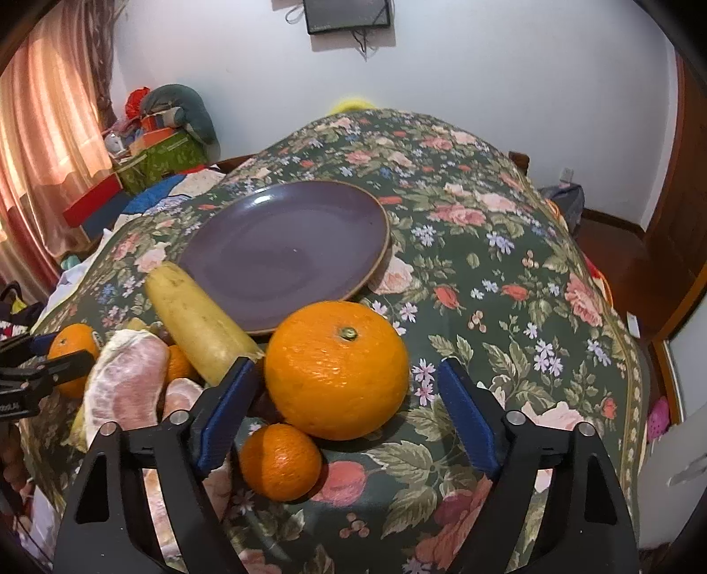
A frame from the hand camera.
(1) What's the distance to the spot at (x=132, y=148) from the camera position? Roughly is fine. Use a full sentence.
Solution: The range from the camera to the spot at (x=132, y=148) is 42 inches.
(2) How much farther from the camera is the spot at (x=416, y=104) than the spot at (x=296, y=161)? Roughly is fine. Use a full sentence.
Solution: The extra depth of the spot at (x=416, y=104) over the spot at (x=296, y=161) is 27 inches.
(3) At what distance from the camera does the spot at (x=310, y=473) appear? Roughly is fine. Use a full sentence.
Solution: Looking through the camera, the spot at (x=310, y=473) is about 4 inches away.
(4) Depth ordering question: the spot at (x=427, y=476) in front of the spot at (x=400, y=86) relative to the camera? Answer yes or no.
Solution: Yes
